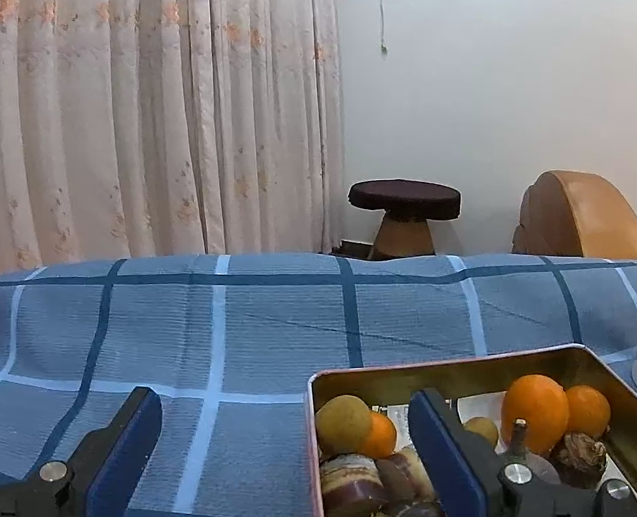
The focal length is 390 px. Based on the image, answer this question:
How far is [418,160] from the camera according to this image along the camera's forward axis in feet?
7.987

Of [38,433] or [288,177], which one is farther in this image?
[288,177]

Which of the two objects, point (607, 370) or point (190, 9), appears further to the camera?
point (190, 9)

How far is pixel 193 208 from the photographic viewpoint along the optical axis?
1.342 meters

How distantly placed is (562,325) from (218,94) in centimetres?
144.6

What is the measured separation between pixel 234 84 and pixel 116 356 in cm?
151.8

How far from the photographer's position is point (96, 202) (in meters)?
1.046

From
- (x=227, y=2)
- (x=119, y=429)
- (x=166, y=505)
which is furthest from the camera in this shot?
(x=227, y=2)

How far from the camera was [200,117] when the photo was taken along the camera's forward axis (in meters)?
1.345

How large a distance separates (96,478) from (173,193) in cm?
134.3

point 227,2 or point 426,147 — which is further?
point 426,147

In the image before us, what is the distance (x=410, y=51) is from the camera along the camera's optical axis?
2188 mm

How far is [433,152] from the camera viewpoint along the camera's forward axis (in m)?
2.370

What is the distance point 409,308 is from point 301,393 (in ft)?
0.367

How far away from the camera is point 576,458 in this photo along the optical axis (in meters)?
0.158

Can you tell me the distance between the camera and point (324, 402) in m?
0.211

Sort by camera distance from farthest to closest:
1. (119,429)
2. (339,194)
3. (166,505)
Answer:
1. (339,194)
2. (166,505)
3. (119,429)

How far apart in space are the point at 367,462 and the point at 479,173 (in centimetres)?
243.6

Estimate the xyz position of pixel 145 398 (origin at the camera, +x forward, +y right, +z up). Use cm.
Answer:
(9.8, -4.9, -4.0)

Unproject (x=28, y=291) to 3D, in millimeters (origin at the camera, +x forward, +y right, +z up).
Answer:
(294, -276, -27)

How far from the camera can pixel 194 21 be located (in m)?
1.220

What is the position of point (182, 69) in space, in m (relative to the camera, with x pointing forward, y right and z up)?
(1.234, -0.476, 0.701)

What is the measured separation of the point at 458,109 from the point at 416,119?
0.282 m
